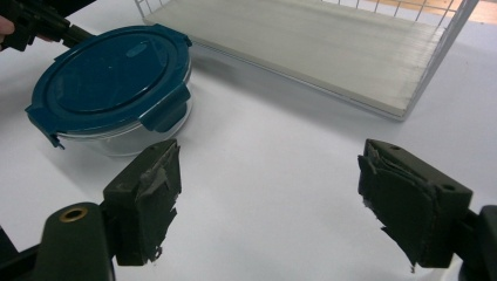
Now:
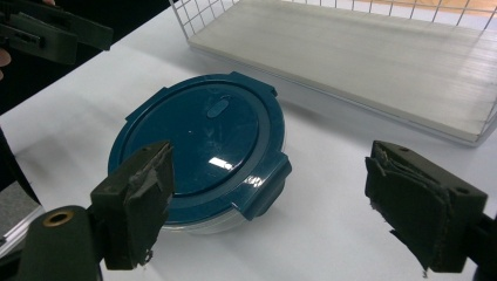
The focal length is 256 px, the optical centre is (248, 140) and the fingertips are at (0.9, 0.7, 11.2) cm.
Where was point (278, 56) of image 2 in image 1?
[233, 37]
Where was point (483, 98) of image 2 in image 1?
[410, 79]
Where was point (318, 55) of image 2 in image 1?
[271, 37]
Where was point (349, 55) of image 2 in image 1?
[300, 38]
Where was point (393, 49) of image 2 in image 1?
[339, 34]
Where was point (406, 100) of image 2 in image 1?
[348, 79]
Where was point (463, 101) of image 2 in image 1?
[394, 81]
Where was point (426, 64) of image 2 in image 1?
[367, 49]
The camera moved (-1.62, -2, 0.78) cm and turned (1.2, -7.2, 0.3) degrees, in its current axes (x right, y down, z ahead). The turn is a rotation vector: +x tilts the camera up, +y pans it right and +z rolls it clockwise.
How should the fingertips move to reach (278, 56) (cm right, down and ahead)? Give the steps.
Same point in image 1: (233, 37)
Lens distortion: small
With the camera's turn undone = (233, 37) rotated by (-1.2, 7.2, -0.3) degrees = (265, 43)
Parallax in x = 265 - 278 = -13 px
Pixels from centre = 265 - 248 = 17 px
Depth = (focal length * move right - pixels from centre * move ahead) / parallax = (256 * (-1.62) - 17 * 0.78) / (-13) = (-414.72 - 13.26) / (-13) = -427.98 / (-13) = 32.9 cm
Right of the camera = (x - centre x) * depth / focal length = (278 - 248) * 32.9 / 256 = 3.9 cm
Down from the camera = (y - centre y) * depth / focal length = (56 - 140) * 32.9 / 256 = -10.8 cm
From the fingertips = (right, down, depth) - fingertips = (3.9, -10.8, 32.9) - (0.9, 0.7, 11.2) = (3.0, -11.5, 21.7) cm
If I closed now, would that point be between the fingertips? no
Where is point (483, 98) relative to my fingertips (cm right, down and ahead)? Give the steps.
Same point in image 1: (410, 79)
Lens distortion: small
With the camera's turn undone = (410, 79) rotated by (-1.2, 7.2, -0.3) degrees = (458, 78)
Parallax in x = 458 - 483 = -25 px
Pixels from centre = 458 - 248 = 210 px
Depth = (focal length * move right - pixels from centre * move ahead) / parallax = (256 * (-1.62) - 210 * 0.78) / (-25) = (-414.72 - 163.8) / (-25) = -578.52 / (-25) = 23.1 cm
Right of the camera: about 21.5 cm
Down from the camera: about -3.8 cm
From the fingertips = (right, down, depth) - fingertips = (21.5, -3.8, 23.1) - (0.9, 0.7, 11.2) = (20.6, -4.5, 11.9) cm
If I closed now, would that point be between the fingertips? no
